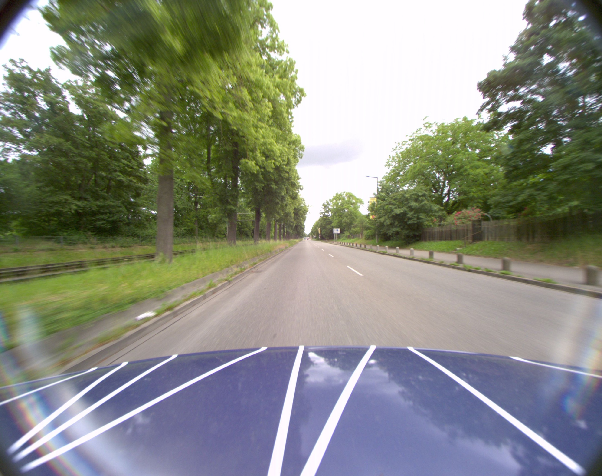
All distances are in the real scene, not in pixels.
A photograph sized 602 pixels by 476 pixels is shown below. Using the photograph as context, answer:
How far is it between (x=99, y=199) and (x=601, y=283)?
31423 mm

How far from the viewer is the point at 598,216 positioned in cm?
978

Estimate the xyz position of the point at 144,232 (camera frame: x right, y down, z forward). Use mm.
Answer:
(-18971, -961, 25475)

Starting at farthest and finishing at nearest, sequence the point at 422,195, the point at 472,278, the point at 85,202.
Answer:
the point at 422,195
the point at 85,202
the point at 472,278

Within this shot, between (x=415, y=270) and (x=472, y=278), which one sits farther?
(x=415, y=270)

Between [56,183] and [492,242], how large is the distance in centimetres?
3733

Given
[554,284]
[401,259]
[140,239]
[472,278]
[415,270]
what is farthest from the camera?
[140,239]

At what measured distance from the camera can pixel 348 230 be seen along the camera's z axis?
237 feet

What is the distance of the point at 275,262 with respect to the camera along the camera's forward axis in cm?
1481

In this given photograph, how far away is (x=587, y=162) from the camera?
791 cm

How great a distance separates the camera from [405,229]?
78.4 ft

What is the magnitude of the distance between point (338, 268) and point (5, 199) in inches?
886

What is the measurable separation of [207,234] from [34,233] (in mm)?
25167

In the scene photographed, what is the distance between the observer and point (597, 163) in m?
7.78

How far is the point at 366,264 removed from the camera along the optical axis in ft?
43.0

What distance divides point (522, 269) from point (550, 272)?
888 mm

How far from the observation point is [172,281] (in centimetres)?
564

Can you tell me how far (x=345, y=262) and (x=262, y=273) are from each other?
606 cm

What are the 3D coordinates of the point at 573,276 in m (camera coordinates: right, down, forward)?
(9.80, 1.32, 7.63)

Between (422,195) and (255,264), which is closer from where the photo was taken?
(255,264)

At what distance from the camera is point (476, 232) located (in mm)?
16392

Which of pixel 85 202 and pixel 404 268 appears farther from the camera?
pixel 85 202

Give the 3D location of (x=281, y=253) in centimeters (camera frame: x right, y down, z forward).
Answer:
(-227, 147, 2312)
